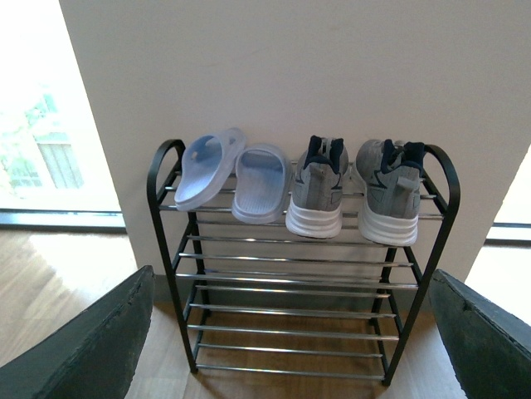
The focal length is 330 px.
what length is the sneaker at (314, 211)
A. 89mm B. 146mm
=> B. 146mm
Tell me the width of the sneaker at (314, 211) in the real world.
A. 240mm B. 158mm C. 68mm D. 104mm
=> C. 68mm
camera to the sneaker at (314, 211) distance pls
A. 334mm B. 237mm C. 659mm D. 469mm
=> D. 469mm
